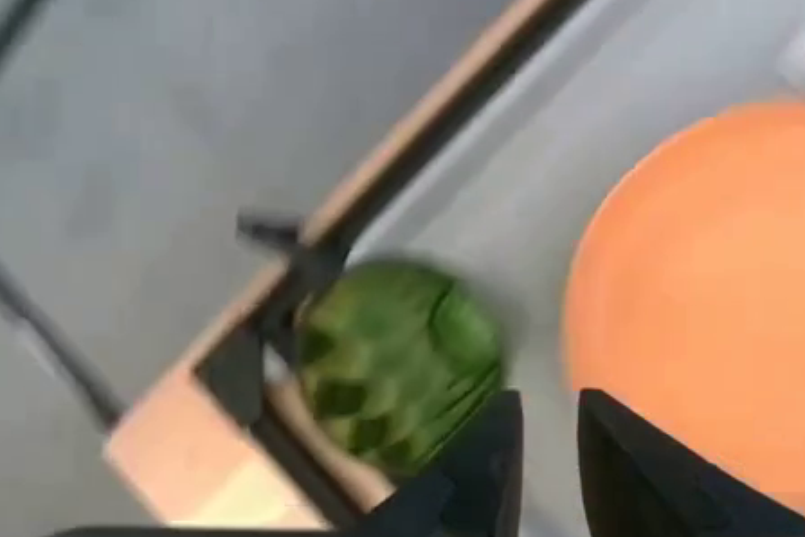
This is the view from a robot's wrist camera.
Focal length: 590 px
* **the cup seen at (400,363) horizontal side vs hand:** Left.
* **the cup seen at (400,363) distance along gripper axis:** 0.243 m.
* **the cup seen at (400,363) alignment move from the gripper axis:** 0.069 m left, then 0.098 m down.
